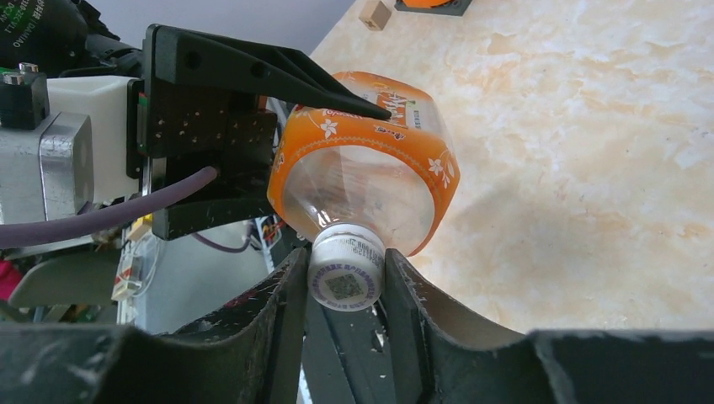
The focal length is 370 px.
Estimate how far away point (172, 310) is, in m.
0.65
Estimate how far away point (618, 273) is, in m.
0.26
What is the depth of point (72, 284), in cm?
171.6
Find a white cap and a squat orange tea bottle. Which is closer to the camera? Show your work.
White cap: pixel (345, 273), depth ≈ 13.4 cm
Squat orange tea bottle: pixel (365, 176), depth ≈ 16.9 cm
Comparison: 13.4 < 16.9
Closer to the camera: white cap
